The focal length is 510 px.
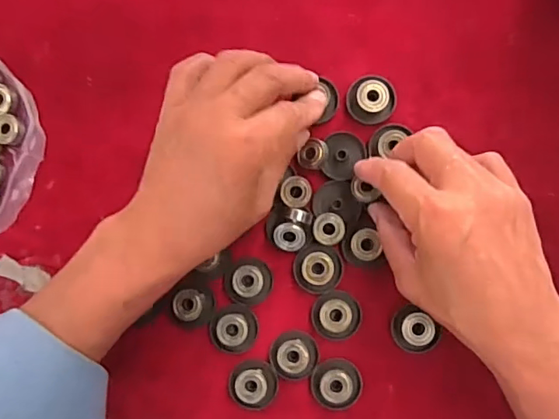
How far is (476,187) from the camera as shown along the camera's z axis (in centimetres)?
26.6

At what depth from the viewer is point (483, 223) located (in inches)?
10.16

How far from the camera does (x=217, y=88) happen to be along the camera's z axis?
30.4 centimetres

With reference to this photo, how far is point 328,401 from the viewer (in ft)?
1.08

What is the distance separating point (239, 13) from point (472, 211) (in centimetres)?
22.1

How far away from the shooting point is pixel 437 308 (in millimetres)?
274

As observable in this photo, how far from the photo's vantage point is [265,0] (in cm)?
37.5

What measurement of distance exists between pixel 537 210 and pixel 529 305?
99mm

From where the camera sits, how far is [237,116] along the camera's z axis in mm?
290

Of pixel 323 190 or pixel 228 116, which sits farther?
pixel 323 190

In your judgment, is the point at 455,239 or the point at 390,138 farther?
the point at 390,138

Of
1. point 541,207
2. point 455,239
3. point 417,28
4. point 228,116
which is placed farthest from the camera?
point 417,28

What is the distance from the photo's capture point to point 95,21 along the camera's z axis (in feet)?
1.27

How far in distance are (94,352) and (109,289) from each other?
1.57 inches

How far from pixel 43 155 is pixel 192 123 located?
150 millimetres

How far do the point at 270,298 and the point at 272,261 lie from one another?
2.5cm

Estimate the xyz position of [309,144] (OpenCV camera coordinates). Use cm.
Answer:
(2.2, -4.4, 35.2)

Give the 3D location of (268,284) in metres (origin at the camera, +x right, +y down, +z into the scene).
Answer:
(-0.007, 0.053, 0.357)

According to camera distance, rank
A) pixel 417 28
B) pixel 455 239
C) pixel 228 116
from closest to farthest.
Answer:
1. pixel 455 239
2. pixel 228 116
3. pixel 417 28

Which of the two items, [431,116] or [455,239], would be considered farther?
[431,116]

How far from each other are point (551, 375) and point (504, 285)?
0.177 feet

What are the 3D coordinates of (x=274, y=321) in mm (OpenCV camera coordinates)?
(-3, 78, 352)

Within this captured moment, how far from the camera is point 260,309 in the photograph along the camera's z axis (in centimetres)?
35.5
